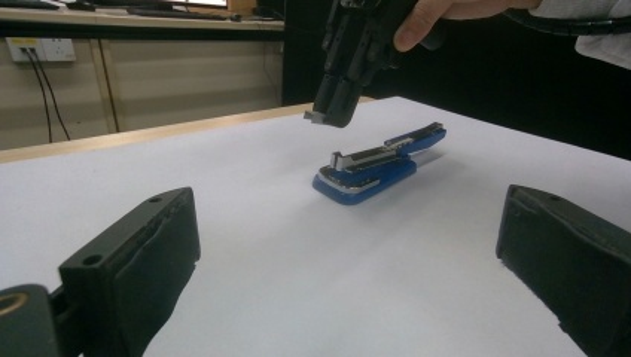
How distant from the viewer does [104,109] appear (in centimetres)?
131.8

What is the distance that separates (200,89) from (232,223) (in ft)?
4.69

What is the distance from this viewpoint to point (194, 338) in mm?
179

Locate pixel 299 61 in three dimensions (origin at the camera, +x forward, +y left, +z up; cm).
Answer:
(150.0, 7.4, 54.4)

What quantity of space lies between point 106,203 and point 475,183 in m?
0.38

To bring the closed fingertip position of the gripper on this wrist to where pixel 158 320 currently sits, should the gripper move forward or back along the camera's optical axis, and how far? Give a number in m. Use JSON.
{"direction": "back", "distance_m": 0.043}

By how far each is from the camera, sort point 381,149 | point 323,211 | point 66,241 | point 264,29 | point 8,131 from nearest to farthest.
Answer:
point 66,241 → point 323,211 → point 381,149 → point 8,131 → point 264,29

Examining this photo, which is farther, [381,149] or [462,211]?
[381,149]

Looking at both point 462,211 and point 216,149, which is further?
point 216,149

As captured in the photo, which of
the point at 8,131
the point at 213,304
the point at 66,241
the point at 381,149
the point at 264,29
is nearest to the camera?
the point at 213,304

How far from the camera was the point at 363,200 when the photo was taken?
321mm

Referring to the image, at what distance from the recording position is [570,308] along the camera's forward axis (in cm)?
7.1

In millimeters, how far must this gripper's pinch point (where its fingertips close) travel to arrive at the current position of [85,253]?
76

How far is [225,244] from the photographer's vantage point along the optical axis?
24.7 cm

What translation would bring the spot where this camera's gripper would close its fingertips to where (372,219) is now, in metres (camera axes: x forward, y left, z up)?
(0.183, -0.043, -0.030)

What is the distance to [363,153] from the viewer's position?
348 millimetres

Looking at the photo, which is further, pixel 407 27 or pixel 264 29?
pixel 264 29

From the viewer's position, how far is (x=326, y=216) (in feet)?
0.96

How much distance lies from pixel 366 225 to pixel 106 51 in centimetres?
139.2

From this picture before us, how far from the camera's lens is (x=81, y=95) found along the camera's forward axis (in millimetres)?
1246

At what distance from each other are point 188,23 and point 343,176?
1.19m

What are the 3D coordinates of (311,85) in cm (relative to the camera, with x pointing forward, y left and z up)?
(148.4, 1.8, 42.9)

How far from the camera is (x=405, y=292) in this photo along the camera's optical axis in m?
0.22

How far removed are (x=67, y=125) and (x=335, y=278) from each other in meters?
1.45

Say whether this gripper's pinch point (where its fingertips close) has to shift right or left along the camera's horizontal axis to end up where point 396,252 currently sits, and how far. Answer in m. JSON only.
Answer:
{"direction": "right", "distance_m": 0.055}

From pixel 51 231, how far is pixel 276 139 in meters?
0.27

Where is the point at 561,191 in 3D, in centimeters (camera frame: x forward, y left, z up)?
(39.0, -29.9, -1.5)
